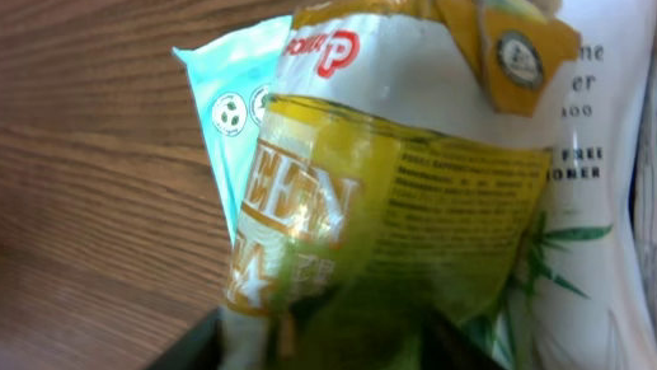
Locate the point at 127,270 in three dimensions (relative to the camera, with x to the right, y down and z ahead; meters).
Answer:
(-0.100, 0.042, 0.204)

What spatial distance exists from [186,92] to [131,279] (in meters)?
0.098

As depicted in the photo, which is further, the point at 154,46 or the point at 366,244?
the point at 154,46

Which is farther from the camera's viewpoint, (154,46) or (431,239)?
(154,46)

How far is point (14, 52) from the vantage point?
0.216 m

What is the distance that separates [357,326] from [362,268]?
0.045 feet

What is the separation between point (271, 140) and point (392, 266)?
3.5cm

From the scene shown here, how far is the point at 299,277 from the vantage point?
77 millimetres

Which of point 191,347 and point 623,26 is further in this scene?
point 623,26

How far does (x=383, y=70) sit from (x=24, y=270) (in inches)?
10.19

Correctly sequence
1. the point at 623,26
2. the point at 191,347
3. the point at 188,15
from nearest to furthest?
the point at 191,347, the point at 623,26, the point at 188,15

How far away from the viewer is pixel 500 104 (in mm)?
80

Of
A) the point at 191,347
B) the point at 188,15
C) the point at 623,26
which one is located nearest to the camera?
the point at 191,347

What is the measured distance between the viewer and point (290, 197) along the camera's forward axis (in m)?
0.078

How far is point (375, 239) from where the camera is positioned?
78 millimetres

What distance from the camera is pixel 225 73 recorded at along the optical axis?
5.81 inches

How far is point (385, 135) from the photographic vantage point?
73 millimetres

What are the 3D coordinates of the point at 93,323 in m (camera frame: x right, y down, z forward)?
(-0.126, 0.074, 0.219)

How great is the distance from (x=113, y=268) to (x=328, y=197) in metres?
0.176

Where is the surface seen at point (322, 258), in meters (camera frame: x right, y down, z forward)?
(-0.001, 0.014, 0.077)

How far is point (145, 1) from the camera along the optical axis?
0.585ft

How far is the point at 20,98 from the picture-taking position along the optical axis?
0.219 m

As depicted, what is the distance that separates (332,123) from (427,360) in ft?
0.176
